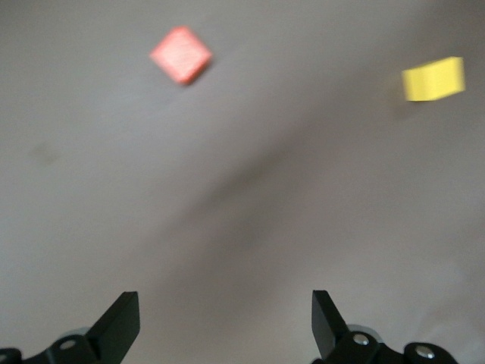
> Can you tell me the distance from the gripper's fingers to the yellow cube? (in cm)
43.9 cm
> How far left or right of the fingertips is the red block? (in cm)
7.2 cm to the left
